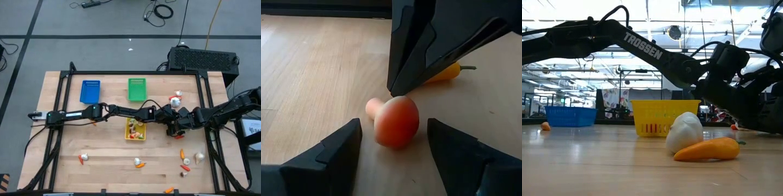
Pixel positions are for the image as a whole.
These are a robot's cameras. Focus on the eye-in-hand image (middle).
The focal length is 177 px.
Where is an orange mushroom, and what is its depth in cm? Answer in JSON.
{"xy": [395, 121], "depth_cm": 8.6}
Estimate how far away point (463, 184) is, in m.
0.070
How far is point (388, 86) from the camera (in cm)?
10.9
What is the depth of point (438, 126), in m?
0.094
